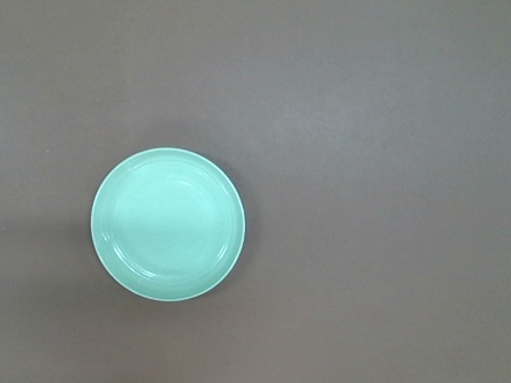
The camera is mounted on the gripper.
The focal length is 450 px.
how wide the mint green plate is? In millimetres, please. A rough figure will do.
approx. 198 millimetres

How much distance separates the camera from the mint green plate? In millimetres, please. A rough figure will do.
approx. 592 millimetres

